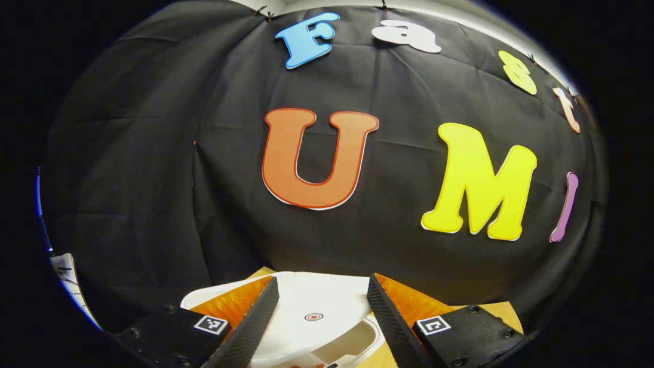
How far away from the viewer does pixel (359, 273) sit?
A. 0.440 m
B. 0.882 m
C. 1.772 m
A.

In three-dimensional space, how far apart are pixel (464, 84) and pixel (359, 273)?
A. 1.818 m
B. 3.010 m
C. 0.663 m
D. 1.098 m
C.

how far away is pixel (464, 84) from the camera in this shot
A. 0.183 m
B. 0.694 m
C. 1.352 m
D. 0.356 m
D.

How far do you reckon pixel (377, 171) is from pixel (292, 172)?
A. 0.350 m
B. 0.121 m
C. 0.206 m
C.

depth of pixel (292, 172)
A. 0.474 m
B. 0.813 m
A.

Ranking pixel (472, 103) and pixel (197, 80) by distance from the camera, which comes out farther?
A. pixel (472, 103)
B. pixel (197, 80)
B.

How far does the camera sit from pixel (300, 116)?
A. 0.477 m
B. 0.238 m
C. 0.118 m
A.

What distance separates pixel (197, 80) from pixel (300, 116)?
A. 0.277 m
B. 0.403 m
B.

